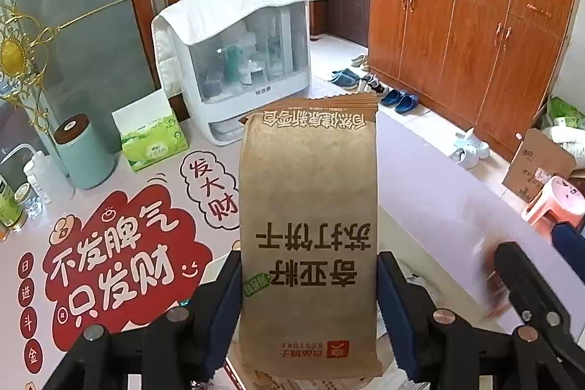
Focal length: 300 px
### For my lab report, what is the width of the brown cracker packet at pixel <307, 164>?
0.052 m

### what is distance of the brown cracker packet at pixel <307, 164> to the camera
0.117 m

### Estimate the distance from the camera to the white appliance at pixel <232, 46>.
0.472 m

